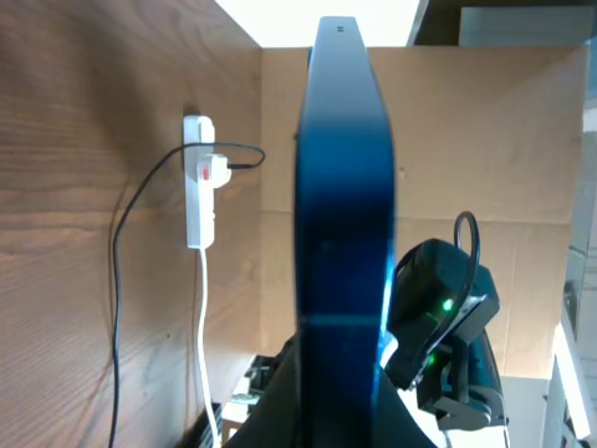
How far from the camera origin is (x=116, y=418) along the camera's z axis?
1.597 ft

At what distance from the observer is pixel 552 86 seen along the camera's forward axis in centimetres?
86.1

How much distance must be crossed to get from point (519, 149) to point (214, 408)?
0.86m

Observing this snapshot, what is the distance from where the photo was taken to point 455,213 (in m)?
0.96

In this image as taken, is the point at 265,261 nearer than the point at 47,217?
No

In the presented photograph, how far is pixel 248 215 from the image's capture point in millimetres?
962

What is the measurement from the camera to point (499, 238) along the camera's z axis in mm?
944

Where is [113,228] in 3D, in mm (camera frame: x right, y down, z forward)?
(-204, 5, 469)

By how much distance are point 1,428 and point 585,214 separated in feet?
11.54

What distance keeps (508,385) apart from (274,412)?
4.07m

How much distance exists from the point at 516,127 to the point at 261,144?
0.62 m

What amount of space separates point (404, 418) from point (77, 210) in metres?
0.42

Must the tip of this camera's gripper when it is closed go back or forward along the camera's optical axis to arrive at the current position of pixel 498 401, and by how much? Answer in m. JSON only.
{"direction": "forward", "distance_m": 0.223}

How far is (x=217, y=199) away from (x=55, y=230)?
394 millimetres

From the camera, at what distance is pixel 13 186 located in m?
0.34

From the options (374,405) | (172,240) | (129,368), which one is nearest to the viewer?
(374,405)

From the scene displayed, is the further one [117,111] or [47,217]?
[117,111]

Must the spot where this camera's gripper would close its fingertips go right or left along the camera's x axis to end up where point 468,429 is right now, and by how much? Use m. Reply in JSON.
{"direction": "right", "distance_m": 0.129}

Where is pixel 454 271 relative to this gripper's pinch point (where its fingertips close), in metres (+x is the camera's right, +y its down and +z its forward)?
(0.102, 0.000, 0.181)

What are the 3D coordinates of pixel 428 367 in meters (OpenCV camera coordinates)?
(0.103, 0.114, 0.312)

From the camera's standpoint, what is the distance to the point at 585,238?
285.7cm

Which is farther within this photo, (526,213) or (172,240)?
(526,213)

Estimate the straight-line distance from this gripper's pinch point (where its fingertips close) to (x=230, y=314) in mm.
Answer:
806

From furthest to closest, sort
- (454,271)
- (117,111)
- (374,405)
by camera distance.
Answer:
(117,111), (454,271), (374,405)

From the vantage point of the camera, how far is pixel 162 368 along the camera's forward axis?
1.943 ft

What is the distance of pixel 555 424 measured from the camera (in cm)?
333.2

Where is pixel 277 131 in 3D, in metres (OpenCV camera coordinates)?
(-0.050, -0.235, 1.035)
